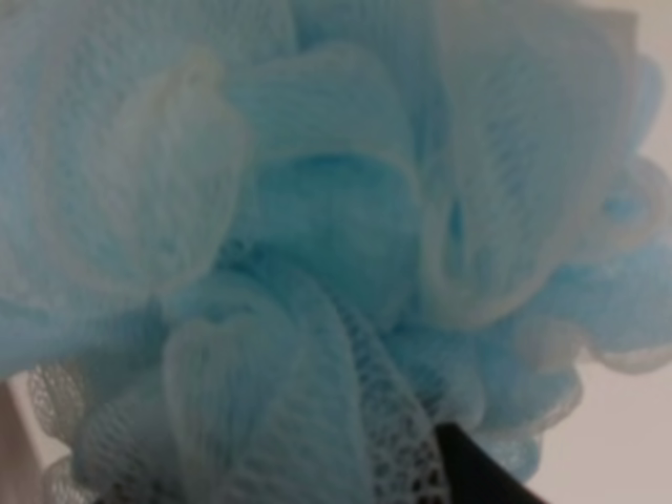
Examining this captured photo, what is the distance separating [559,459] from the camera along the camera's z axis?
321 mm

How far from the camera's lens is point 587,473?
32.0 cm
